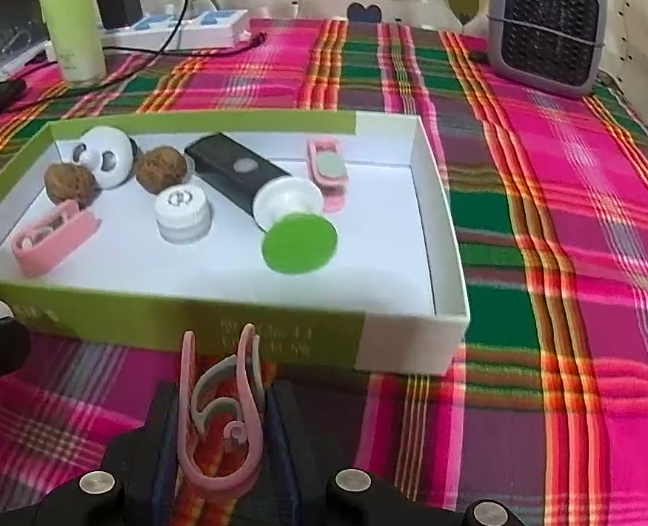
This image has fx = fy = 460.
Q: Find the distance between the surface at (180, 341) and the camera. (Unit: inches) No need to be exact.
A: About 7 inches
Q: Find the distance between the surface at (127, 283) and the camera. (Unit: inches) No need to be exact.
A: About 8 inches
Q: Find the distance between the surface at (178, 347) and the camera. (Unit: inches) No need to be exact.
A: About 7 inches
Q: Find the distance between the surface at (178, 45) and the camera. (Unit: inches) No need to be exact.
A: About 17 inches
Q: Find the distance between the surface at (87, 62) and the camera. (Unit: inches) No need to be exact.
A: About 15 inches
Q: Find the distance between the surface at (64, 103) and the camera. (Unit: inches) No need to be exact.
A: About 14 inches
